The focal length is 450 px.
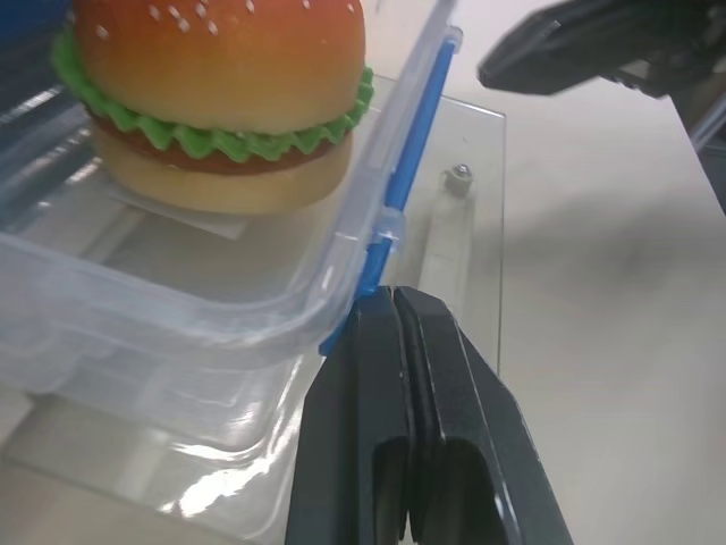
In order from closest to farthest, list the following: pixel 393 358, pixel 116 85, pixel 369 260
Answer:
pixel 393 358 < pixel 369 260 < pixel 116 85

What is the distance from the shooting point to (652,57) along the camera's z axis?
0.16 m

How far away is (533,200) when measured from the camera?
231mm

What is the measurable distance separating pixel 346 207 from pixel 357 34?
66mm

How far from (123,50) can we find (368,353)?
0.368 feet

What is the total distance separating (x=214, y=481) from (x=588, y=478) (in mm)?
116

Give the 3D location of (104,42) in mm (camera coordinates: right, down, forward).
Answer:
(-71, -64, 122)

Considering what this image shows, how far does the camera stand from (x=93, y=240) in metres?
0.17

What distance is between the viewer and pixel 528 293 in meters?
0.19

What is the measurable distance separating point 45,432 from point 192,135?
0.321 feet

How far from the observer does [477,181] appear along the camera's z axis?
234 mm

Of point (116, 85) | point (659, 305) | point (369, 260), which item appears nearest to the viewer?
point (369, 260)

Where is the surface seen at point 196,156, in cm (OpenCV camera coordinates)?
(-5.0, -3.6, 13.5)

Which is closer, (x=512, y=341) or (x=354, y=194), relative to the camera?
(x=354, y=194)

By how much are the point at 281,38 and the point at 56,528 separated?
14.3 cm

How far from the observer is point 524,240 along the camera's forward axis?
0.21 meters

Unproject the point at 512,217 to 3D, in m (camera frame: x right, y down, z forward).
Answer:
(0.073, -0.028, 0.219)

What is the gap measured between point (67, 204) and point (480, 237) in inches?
6.81

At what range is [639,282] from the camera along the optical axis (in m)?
0.20

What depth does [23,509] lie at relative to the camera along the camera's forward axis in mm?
117

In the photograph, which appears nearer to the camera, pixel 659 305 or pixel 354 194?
pixel 354 194

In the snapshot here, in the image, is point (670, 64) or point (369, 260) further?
point (670, 64)

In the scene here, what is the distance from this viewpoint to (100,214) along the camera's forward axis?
0.17m
